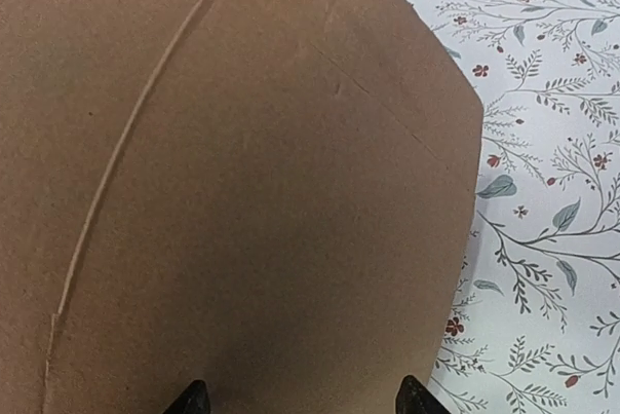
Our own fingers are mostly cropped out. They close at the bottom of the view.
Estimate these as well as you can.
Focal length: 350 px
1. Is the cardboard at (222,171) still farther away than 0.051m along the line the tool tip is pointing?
no
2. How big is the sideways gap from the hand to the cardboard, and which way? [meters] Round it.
0.02m to the left
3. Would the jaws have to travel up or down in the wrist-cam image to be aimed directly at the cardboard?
up
